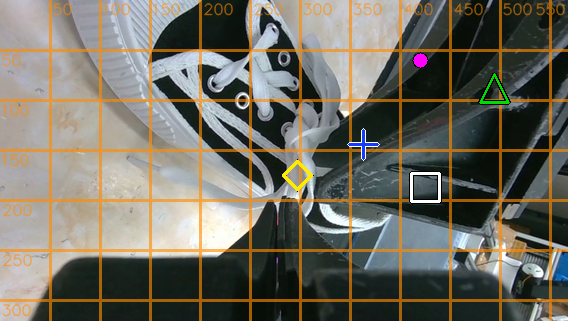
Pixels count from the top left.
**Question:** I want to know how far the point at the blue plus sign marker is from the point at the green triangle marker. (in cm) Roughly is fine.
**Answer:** It's about 7 cm.

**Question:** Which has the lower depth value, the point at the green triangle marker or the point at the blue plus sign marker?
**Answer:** Looks like the point at the green triangle marker.

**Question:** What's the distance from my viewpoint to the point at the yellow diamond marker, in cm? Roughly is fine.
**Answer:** Roughly 17 cm from the viewpoint.

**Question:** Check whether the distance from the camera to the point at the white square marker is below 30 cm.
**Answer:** Yes

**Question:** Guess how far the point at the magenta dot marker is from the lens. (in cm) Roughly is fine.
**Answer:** Roughly 17 cm from the viewpoint.

